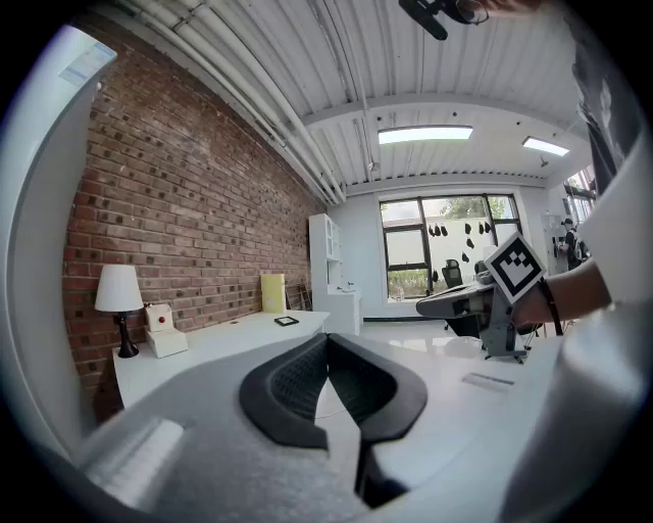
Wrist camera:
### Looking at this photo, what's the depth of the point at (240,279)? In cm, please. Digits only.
110

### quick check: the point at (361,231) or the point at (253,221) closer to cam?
point at (253,221)

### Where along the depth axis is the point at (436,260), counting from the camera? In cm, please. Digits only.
290

